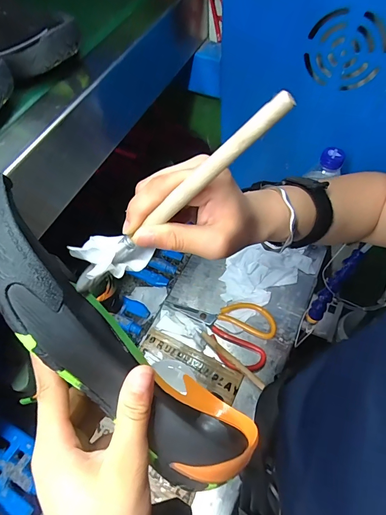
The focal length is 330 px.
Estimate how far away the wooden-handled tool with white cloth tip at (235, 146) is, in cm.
20.4
